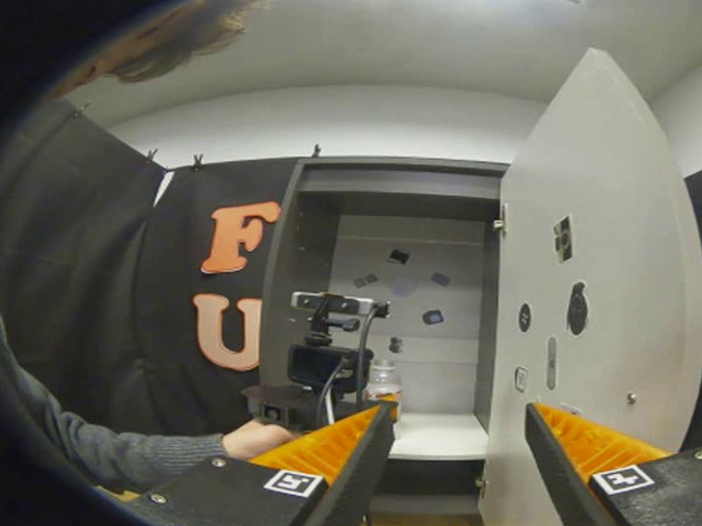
Input: Determine the distance from the spot at pixel column 351, row 430 to the spot at pixel column 336, row 286. (in meters)
Output: about 0.712 meters
Input: I need the actual distance from the spot at pixel column 281, row 369 to the spot at pixel column 296, row 494, not the on-screen one. (in meters)
Output: about 0.523 meters
Input: Is it the spot at pixel column 270, row 466 or the spot at pixel column 351, row 430 that's farther from the camera?
Output: the spot at pixel column 351, row 430
Input: How far is the spot at pixel column 296, row 494 from me, looking through this camera in meters?
Output: about 0.064 meters
Input: Say the depth of the spot at pixel column 336, row 286. (in meters)
Output: about 0.834 meters
Input: From where this photo was taken, how far away is the spot at pixel column 320, row 507 in meters?
Output: about 0.062 meters
